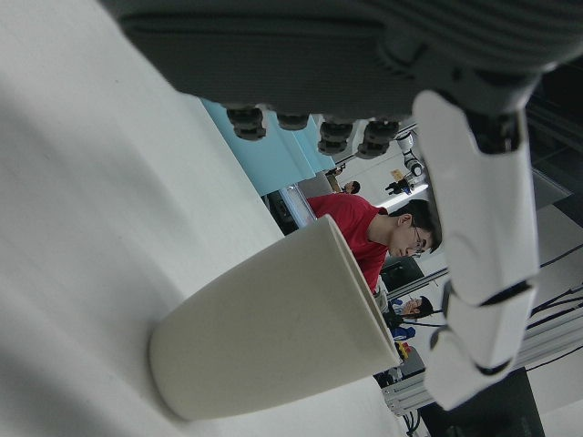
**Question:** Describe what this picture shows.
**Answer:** A tilted view from a robot's wrist shows a plain off-white cup on a white table beneath dark and white robotic fingers, with a person in a red shirt and glasses and others in a workspace behind.

**Question:** Find the distance between the spot at pixel (37, 211) and the cup @ (273, 332). A rough figure will do.
**Answer:** 11 centimetres

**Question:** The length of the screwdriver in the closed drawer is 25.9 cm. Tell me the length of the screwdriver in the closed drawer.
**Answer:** The screwdriver in the closed drawer is 25.9 cm long.

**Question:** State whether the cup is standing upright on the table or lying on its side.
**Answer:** The cup is standing upright on the table.

**Question:** Say which is nearer to the lens: the cup @ (273, 332) or the spot at pixel (105, 46).
**Answer:** the cup @ (273, 332)

